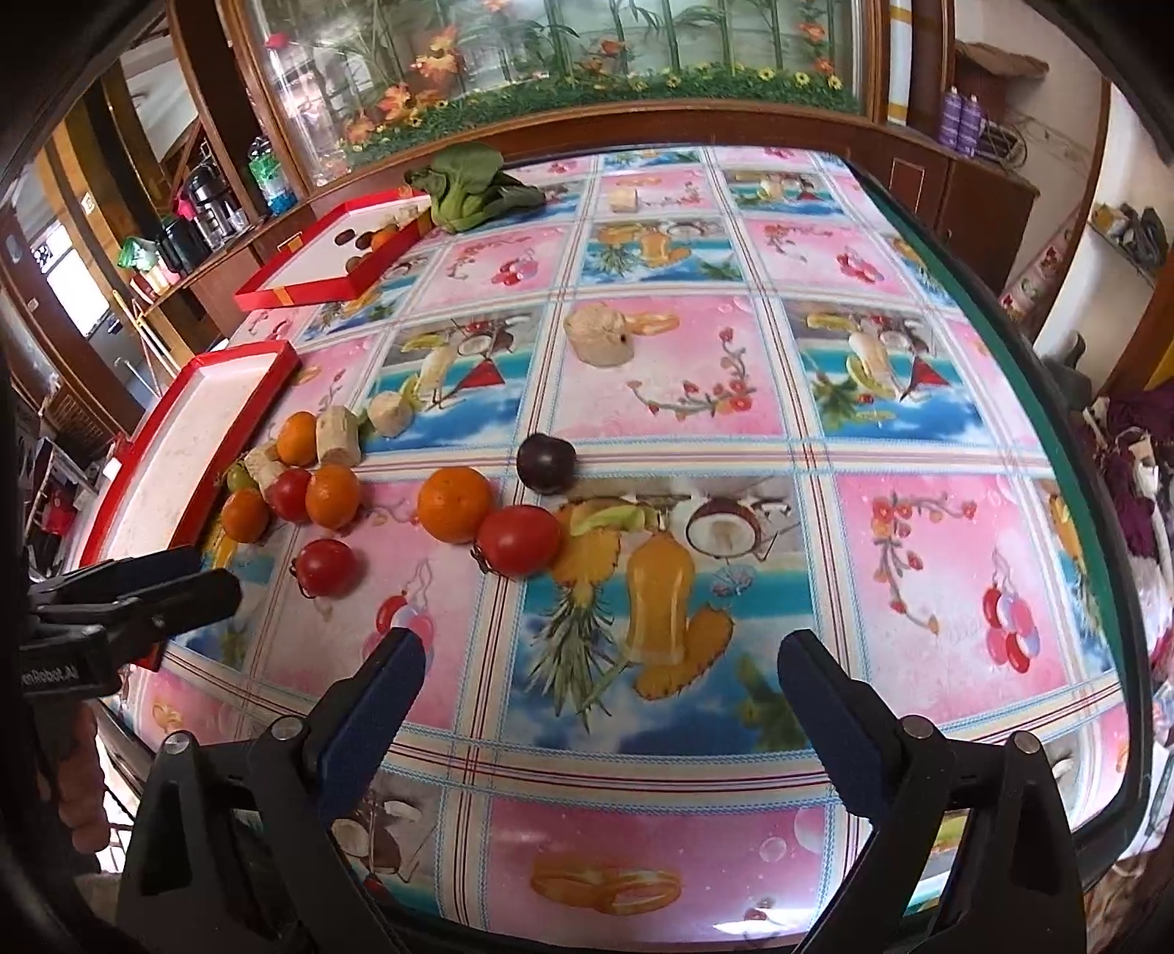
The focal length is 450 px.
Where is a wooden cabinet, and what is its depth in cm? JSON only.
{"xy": [558, 125], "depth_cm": 91.2}
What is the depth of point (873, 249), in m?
0.310
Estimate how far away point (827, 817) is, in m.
0.120
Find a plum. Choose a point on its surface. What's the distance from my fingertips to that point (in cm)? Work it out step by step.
Where the fingertips would meet: pixel (602, 629), depth ≈ 12.9 cm
Plum: pixel (547, 461), depth ≈ 20.3 cm
Ahead = object depth − fingertip depth = 20.3 − 12.9 = 7.4 cm
Right of the fingertips ≈ -2.4 cm
Down from the fingertips ≈ -5.6 cm
Total distance = √(ahead² + right² + down²) = √(7.4² + (-2.4)² + (-5.6)²) = 9.6 cm
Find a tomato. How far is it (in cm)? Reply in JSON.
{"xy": [519, 540], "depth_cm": 17.9}
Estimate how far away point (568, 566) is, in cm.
19.7
